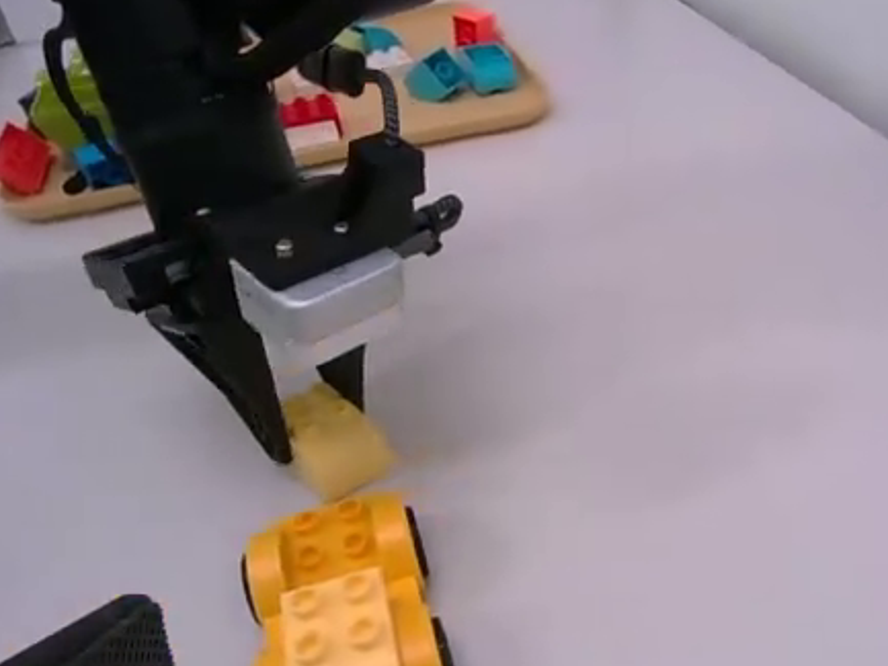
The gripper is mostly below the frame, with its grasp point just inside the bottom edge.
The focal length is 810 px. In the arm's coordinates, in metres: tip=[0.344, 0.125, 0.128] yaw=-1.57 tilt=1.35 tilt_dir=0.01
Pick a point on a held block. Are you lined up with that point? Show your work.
Held block: at (333, 441)
Where the gripper would land if lowered vertically: below the picture
Offset right in the picture ≈ -0.096 m
Offset up in the picture ≈ 0.178 m
Picture right, in the arm's axes = (cos(yaw), sin(yaw)) = (cos(-1.57), sin(-1.57)) = (0.001, -1.000)
Picture up, in the arm's axes = (-sin(yaw), cos(yaw)) = (1.000, 0.001)
Move = offset right × picture right + offset up × picture up = -0.096 × (0.001, -1.000) + 0.178 × (1.000, 0.001) = (0.178, 0.096) m
New position = tip + move = (0.344, 0.125) + (0.178, 0.096) = (0.522, 0.221) m
Distance to move = √(0.178² + 0.096²) = 0.202 m
Lined up (within 0.02 m)? 0.202 ≥ 0.02, so no
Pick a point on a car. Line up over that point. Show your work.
Car: at (345, 658)
Where the gripper would land if lowered vertically: below the picture
Offset right in the picture ≈ -0.066 m
Offset up in the picture ≈ 0.071 m
Picture right, in the arm's axes = (cos(yaw), sin(yaw)) = (cos(-1.57), sin(-1.57)) = (0.001, -1.000)
Picture up, in the arm's axes = (-sin(yaw), cos(yaw)) = (1.000, 0.001)
Move = offset right × picture right + offset up × picture up = -0.066 × (0.001, -1.000) + 0.071 × (1.000, 0.001) = (0.071, 0.066) m
New position = tip + move = (0.344, 0.125) + (0.071, 0.066) = (0.415, 0.191) m
Distance to move = √(0.071² + 0.066²) = 0.097 m
Lined up before moving (within 0.02 m)? 0.097 ≥ 0.02, so no
